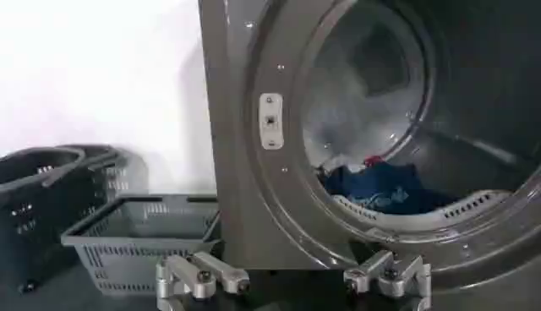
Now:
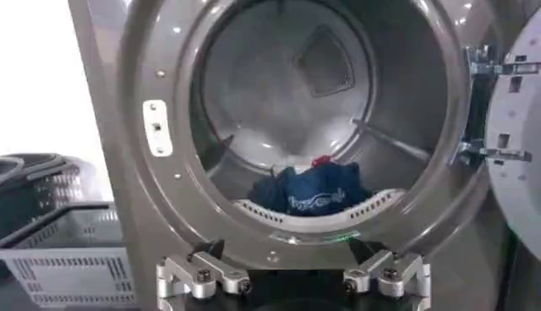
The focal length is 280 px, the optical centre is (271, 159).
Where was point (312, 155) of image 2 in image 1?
[362, 155]
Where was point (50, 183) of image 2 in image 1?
[104, 175]
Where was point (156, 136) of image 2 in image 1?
[268, 129]
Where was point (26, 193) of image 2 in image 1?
[86, 184]
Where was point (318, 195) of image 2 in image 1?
[377, 195]
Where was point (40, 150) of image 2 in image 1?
[93, 142]
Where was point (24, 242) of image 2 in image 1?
[90, 230]
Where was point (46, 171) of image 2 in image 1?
[102, 162]
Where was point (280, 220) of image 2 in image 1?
[373, 218]
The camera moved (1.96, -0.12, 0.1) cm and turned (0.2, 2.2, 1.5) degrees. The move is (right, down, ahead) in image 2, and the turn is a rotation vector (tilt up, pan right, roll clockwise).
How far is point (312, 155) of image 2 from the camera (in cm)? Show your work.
Match in image 1: (362, 155)
Lens distortion: small
Without the rotation = (362, 155) rotated by (-0.2, -2.2, -1.5) degrees = (350, 154)
Parallax in x = 350 − 312 = 38 px
Pixels from centre = 350 − 271 = 79 px
Depth = (focal length × move right − pixels from centre × move ahead) / parallax = (280 × 1.96 − 79 × 0.1) / 38 = (548.8 − 7.9) / 38 = 540.9 / 38 = 14.2 cm
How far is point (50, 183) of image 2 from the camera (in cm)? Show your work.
Match in image 1: (104, 175)
Lens distortion: small
Without the rotation = (104, 175) rotated by (-0.2, -2.2, -1.5) degrees = (90, 181)
Parallax in x = 90 − 50 = 40 px
Pixels from centre = 90 − 271 = -181 px
Depth = (focal length × move right − pixels from centre × move ahead) / parallax = (280 × 1.96 − (-181) × 0.1) / 40 = (548.8 − (-18.1)) / 40 = 566.9 / 40 = 14.2 cm
